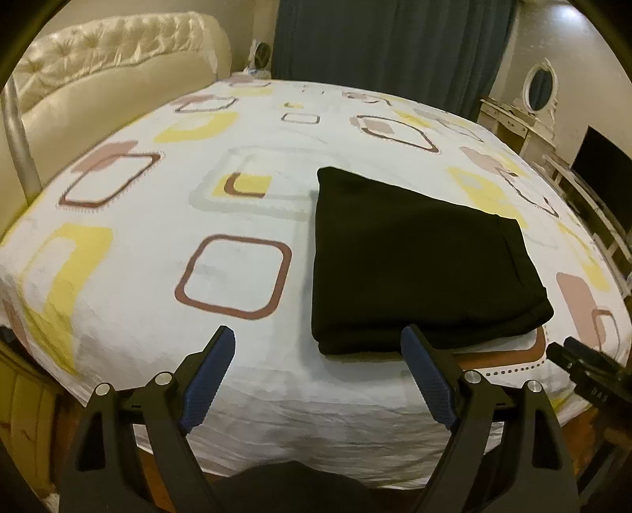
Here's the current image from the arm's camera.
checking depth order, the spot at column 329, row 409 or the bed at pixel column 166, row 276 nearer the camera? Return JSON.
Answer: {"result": "spot at column 329, row 409"}
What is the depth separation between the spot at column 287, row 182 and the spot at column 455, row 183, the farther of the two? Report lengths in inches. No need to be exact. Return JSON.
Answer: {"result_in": 4}
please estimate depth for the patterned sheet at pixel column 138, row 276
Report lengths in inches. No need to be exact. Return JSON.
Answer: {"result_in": 8}
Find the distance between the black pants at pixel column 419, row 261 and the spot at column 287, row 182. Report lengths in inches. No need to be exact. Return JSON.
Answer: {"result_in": 9}
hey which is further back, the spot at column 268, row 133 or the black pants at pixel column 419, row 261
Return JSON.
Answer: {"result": "spot at column 268, row 133"}
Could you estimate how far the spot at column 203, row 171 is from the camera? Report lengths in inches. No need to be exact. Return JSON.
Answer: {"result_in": 14}
